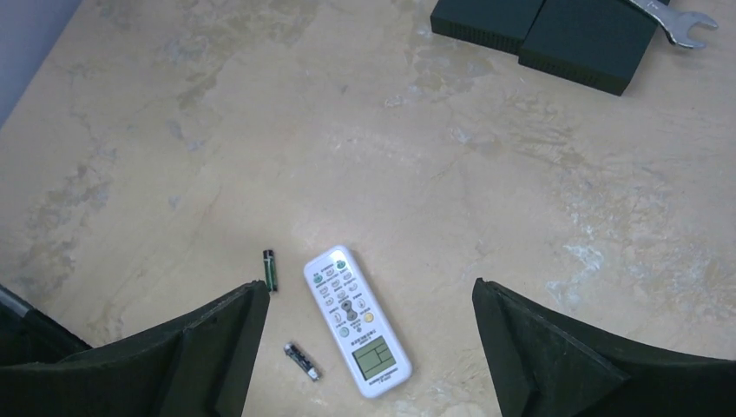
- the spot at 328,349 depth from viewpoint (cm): 35
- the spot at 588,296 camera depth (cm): 31
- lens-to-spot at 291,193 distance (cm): 40
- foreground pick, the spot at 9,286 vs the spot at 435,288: spot at 435,288
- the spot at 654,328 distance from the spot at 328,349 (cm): 27
